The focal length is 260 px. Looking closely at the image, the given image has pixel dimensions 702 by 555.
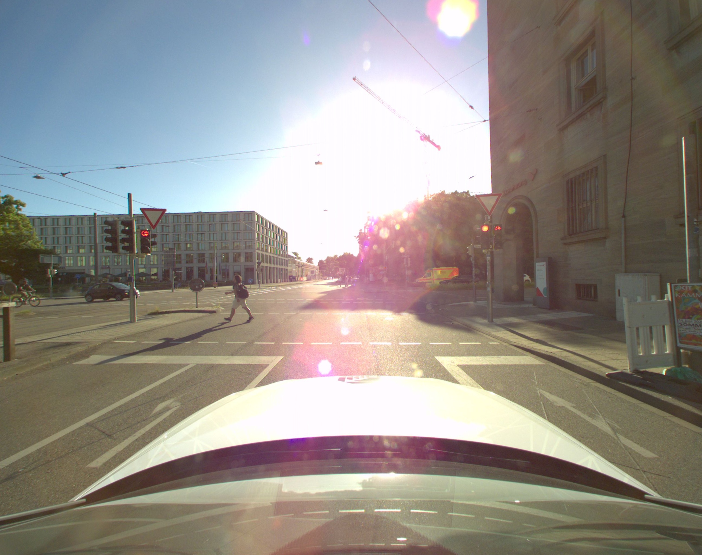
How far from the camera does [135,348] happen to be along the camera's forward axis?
5938 millimetres

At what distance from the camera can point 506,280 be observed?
13536 mm

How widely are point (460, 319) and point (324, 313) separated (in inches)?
218

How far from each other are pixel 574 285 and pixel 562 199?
10.1 feet

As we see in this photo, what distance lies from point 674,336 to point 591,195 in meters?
6.60

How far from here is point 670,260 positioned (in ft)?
20.6

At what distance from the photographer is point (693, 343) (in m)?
3.48

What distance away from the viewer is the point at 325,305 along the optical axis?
14954mm

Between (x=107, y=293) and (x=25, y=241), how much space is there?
3062 cm

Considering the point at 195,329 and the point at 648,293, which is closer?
the point at 648,293

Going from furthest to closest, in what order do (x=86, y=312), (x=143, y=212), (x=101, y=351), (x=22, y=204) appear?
(x=22, y=204), (x=86, y=312), (x=143, y=212), (x=101, y=351)

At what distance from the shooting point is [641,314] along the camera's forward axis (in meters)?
3.69

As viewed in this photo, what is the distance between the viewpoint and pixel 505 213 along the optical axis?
13.2m

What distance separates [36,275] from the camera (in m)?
37.4

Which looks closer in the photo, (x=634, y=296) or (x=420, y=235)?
(x=634, y=296)

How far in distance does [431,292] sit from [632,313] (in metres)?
19.5

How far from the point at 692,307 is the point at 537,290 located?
25.0 ft

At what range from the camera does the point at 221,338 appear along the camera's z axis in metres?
6.74

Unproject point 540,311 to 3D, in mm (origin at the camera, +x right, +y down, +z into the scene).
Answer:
(6638, 1260, 9439)

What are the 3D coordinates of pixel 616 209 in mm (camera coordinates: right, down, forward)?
(7489, -1873, 7561)

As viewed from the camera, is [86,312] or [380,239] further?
[380,239]

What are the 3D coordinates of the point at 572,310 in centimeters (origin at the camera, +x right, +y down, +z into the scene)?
(744, 118, 902)

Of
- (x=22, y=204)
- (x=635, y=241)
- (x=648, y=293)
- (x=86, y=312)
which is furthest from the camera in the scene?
(x=22, y=204)
